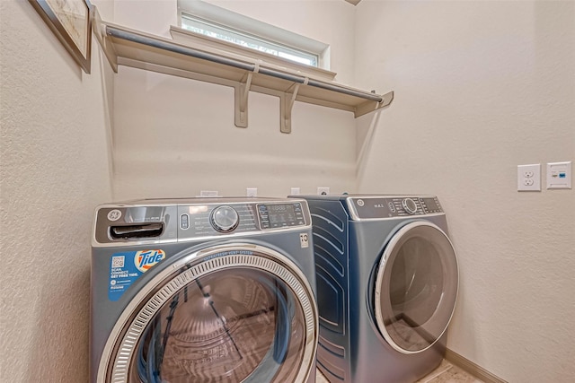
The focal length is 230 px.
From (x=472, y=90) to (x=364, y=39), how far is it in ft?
3.49

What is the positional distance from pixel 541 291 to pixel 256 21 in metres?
2.20

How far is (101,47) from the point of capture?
1057 mm

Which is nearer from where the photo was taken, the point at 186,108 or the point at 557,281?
the point at 557,281

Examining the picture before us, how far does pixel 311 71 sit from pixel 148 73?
1127 mm

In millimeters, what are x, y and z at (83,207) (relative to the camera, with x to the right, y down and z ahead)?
(-705, 56, 799)

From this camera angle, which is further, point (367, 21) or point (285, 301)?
point (367, 21)

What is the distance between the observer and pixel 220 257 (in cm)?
67

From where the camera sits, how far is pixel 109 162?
1164 mm

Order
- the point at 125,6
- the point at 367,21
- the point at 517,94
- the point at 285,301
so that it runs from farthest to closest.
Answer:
the point at 367,21 → the point at 125,6 → the point at 517,94 → the point at 285,301

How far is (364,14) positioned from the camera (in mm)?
1923

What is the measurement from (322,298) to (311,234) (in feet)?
1.62

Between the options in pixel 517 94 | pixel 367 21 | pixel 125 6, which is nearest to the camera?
pixel 517 94

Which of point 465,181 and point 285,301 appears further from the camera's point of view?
point 465,181

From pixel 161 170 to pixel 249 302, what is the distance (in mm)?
985

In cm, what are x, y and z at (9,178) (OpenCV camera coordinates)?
(-54, -3, 45)

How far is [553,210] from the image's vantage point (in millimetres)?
942

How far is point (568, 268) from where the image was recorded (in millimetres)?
914

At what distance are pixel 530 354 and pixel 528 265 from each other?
0.39 m

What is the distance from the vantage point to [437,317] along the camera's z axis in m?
1.14

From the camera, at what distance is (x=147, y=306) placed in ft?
1.96

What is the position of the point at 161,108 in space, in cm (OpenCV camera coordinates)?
(-76, -50, 139)

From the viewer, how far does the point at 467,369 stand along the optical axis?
121cm
